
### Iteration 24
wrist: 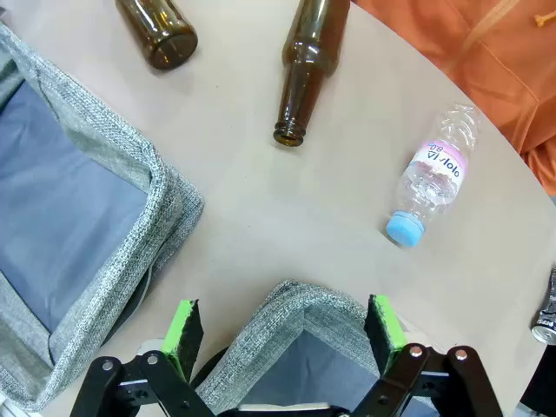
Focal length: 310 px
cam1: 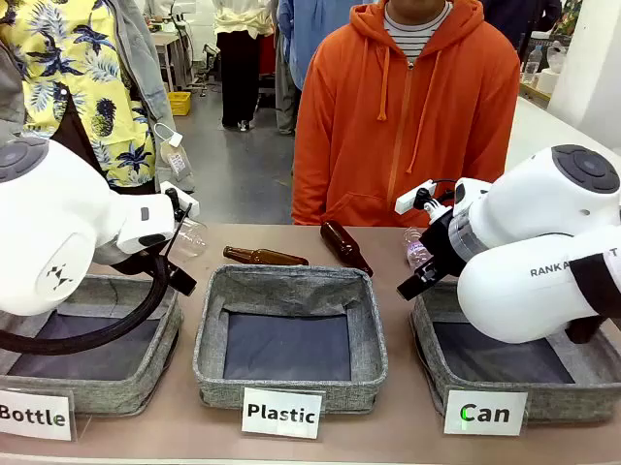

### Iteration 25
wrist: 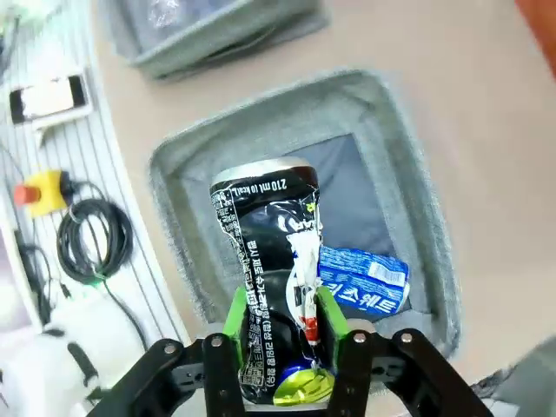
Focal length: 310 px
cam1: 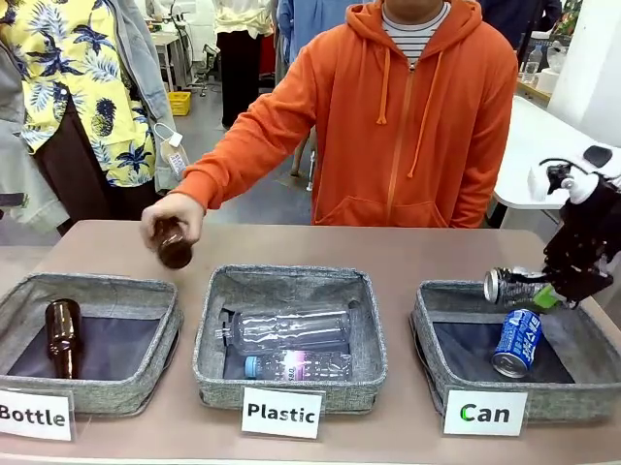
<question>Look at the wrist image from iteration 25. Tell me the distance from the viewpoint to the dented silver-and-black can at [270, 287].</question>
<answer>Approximately 12.2 cm.</answer>
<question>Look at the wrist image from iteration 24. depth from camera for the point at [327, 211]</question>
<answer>27.9 cm, roughly.</answer>
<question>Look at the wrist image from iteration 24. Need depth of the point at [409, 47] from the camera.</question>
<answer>I'd estimate 32.9 cm.</answer>
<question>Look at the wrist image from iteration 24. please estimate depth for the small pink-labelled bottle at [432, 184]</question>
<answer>Looks like 26.7 cm.</answer>
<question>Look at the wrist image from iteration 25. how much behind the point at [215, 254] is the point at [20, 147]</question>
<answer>That's about 16.4 cm.</answer>
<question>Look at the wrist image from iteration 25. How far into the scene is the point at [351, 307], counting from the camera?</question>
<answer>28.9 cm from the camera.</answer>
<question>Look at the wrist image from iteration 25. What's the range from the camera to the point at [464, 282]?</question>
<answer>The camera is 31.7 cm from the point at [464, 282].</answer>
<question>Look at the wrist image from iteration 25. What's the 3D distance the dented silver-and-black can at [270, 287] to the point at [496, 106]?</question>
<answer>approx 36.1 cm</answer>
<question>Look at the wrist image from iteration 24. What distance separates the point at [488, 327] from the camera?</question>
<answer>Around 28.8 cm.</answer>
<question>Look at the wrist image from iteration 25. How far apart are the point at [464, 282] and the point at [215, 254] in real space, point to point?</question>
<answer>It's about 28.7 cm.</answer>
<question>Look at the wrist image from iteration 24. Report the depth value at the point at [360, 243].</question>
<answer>Maybe 27.9 cm.</answer>
